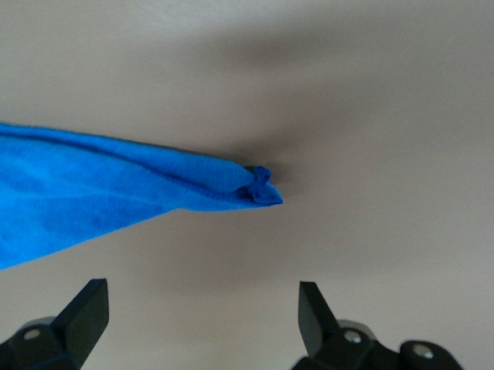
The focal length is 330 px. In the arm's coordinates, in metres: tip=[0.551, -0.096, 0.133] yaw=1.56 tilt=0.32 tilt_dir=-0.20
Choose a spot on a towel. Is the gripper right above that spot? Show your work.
Towel: pixel (42, 191)
Going straight down, the gripper lands at: (222, 179)
Offset right in the picture ~ -0.166 m
Offset up in the picture ~ -0.017 m
Picture right, in the arm's axes = (cos(yaw), sin(yaw)) = (cos(1.56), sin(1.56)) = (0.011, 1.000)
Picture up, in the arm's axes = (-sin(yaw), cos(yaw)) = (-1.000, 0.011)
Move = offset right * picture right + offset up * picture up = -0.166 * (0.011, 1.000) + (-0.017) * (-1.000, 0.011) = (0.015, -0.166) m
Target = tip + move = (0.551, -0.096) + (0.015, -0.166) = (0.566, -0.262) m
Distance to move = sqrt(0.015**2 + (-0.166)**2) = 0.167 m
Lined up (within 0.02 m)? 0.167 >= 0.02, so no
